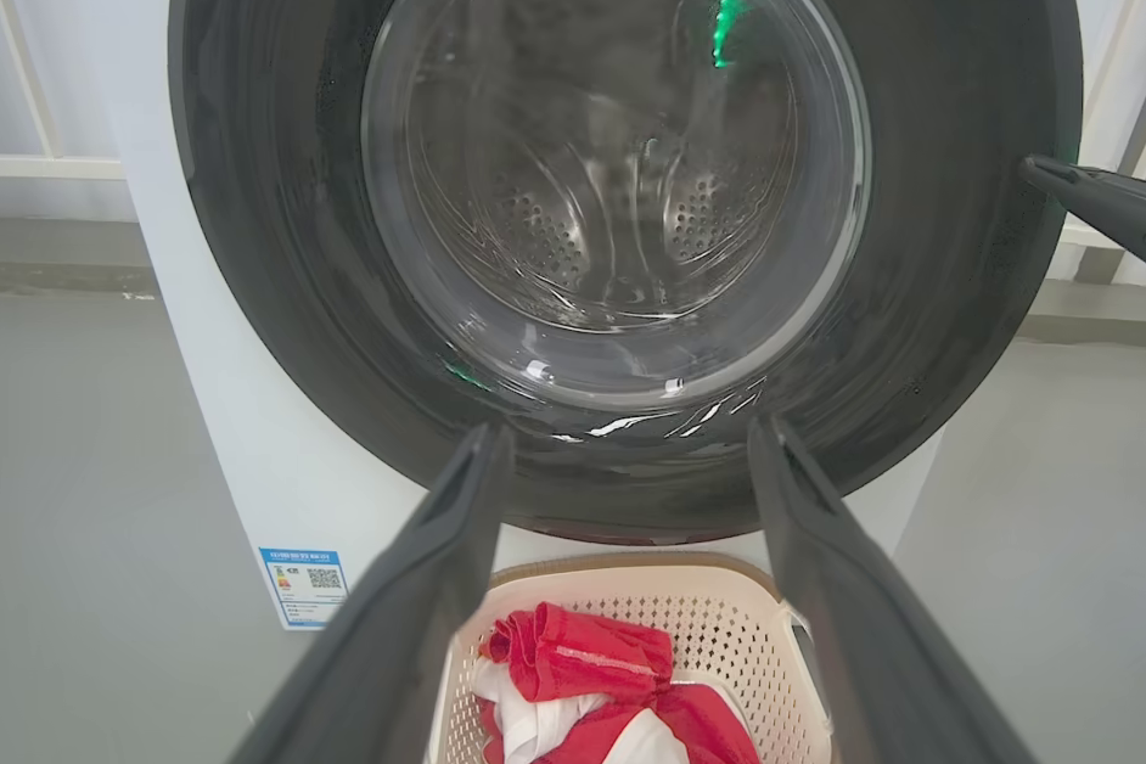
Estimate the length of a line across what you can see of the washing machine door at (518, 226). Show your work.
Physical size ≈ 49.2 cm
Edge pixels: (201, 226), (1061, 226)
Apparent size = 1061 - 201 = 860 px
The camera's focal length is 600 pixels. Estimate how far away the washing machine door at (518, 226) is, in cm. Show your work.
Distance from the camera = focal length · physical size / apparent size = 600 · 49.2 / 860 = 34.3 cm
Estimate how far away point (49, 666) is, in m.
0.554
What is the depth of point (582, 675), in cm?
48.5
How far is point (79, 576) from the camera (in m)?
0.645
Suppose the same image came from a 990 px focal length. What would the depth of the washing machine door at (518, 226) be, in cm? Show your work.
Distance from the camera = focal length · physical size / apparent size = 990 · 49.2 / 860 = 56.6 cm
